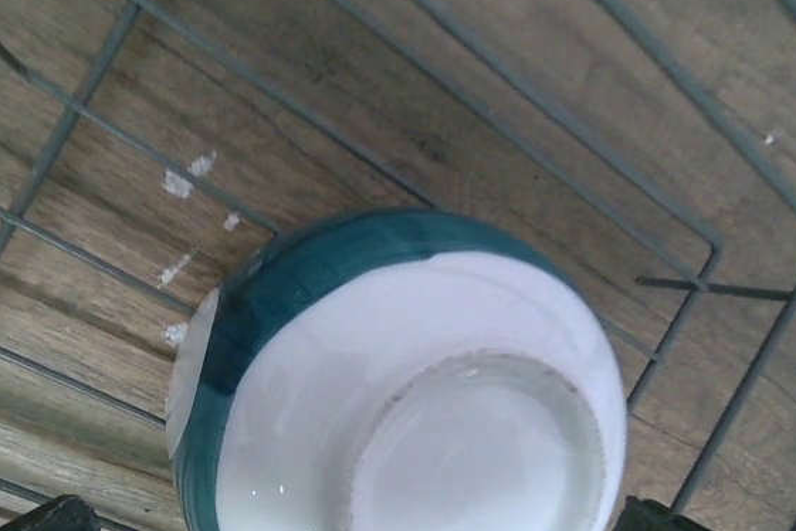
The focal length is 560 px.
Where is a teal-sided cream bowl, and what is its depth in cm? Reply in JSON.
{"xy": [396, 402], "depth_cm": 9.6}
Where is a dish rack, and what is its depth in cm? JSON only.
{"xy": [695, 284], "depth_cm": 22.2}
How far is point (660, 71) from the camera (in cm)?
19.9
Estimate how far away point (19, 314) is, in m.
0.148
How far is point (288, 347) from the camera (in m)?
0.101
